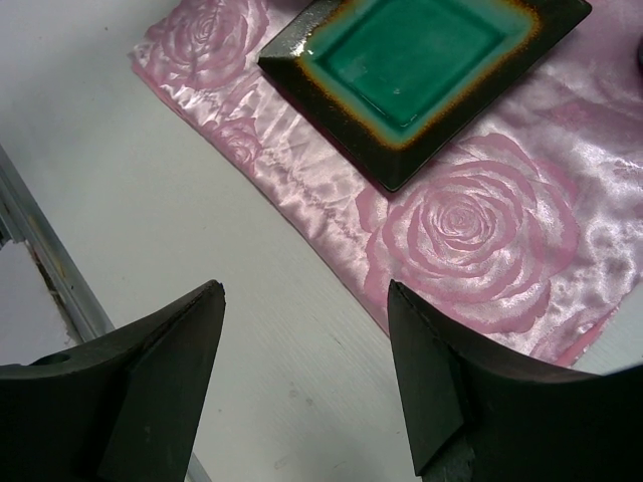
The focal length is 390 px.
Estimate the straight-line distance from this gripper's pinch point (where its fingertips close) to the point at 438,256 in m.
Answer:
0.18

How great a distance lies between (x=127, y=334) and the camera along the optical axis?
9.2 centimetres

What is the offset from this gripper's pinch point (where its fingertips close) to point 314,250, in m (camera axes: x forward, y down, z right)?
(0.189, -0.014, 0.000)

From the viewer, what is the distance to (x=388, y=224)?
1.051 feet

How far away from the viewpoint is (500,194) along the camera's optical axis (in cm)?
30.2

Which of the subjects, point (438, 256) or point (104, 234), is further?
point (104, 234)

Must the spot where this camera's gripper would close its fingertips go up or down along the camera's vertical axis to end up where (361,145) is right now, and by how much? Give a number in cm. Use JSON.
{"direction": "up", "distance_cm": 10.3}

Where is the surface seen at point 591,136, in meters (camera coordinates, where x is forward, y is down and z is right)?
(0.292, -0.083, 0.202)

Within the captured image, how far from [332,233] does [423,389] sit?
23.7cm

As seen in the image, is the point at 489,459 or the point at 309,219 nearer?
the point at 489,459

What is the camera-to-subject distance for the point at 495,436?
0.06 m

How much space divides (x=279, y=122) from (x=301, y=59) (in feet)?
0.21

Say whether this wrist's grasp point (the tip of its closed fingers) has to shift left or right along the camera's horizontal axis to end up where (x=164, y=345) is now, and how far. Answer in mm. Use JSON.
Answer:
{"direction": "left", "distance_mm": 31}

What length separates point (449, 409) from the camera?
8.0cm

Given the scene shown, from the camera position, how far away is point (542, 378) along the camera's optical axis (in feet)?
0.20

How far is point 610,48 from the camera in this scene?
303 mm

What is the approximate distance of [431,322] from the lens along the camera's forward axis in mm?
102

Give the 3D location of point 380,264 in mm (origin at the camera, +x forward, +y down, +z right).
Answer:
(313, 14, 46)

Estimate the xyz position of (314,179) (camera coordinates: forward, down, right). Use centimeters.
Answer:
(34.9, -6.0, -0.6)

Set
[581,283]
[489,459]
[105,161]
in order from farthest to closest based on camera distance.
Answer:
1. [105,161]
2. [581,283]
3. [489,459]

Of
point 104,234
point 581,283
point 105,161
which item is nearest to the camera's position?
point 581,283

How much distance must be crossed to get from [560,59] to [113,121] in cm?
46.2

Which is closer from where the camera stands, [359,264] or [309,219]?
[359,264]

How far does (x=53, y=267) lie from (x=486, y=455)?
489mm

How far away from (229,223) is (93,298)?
168mm

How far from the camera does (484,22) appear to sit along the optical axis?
33.1 cm

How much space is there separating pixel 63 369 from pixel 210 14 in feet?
1.59
